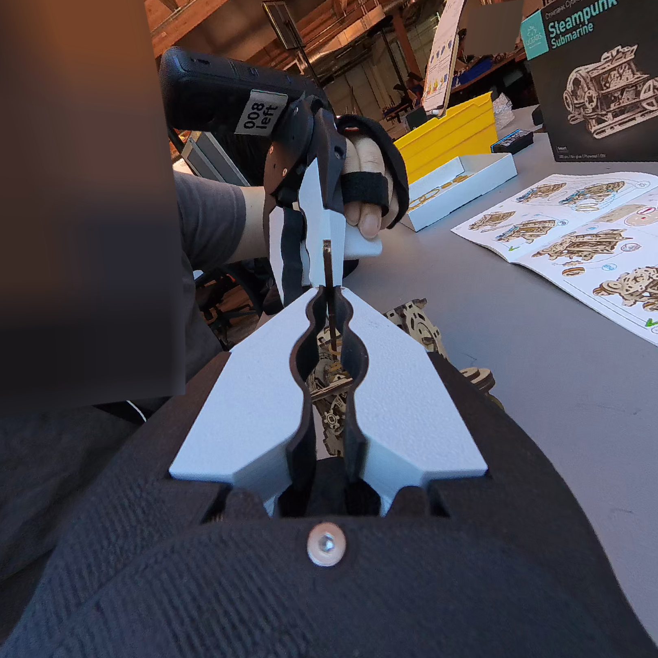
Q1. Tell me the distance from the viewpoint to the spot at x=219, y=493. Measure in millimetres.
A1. I'd estimate 63 millimetres.

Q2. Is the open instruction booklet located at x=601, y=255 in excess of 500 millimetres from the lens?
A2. no

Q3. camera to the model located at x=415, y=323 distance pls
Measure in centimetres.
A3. It's 17.5 centimetres away.

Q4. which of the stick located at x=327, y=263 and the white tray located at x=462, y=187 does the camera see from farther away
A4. The white tray is farther.

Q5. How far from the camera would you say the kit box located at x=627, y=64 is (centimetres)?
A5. About 28.2 centimetres from the camera.

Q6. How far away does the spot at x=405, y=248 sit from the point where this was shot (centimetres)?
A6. Looks like 47.6 centimetres.

